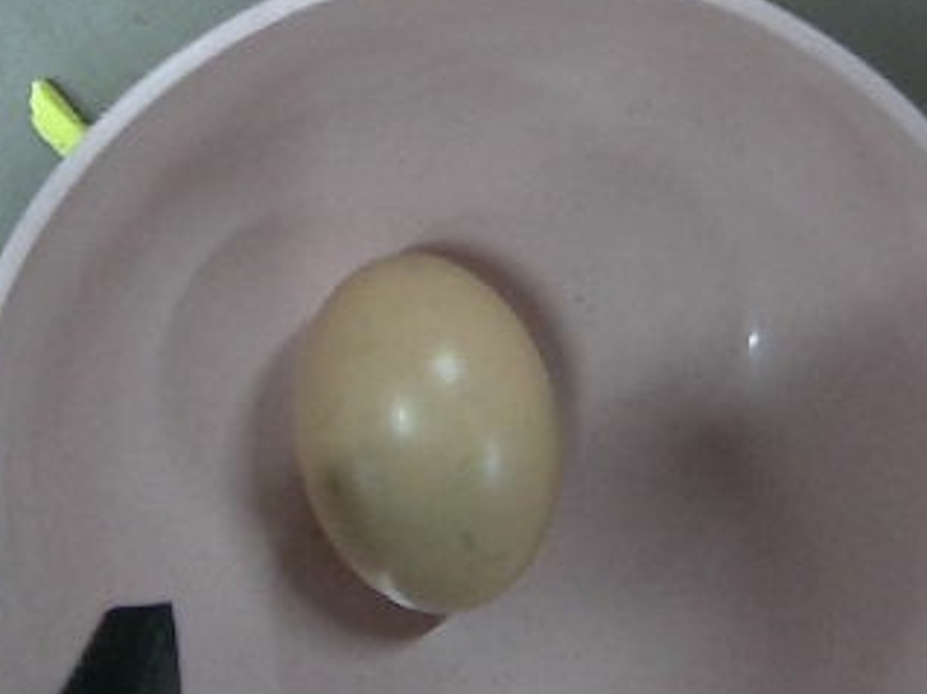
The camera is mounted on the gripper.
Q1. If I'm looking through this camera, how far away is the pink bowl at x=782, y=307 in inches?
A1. 8.8 in

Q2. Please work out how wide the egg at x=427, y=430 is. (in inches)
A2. 1.6 in

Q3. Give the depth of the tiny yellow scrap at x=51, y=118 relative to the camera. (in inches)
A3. 9.4 in

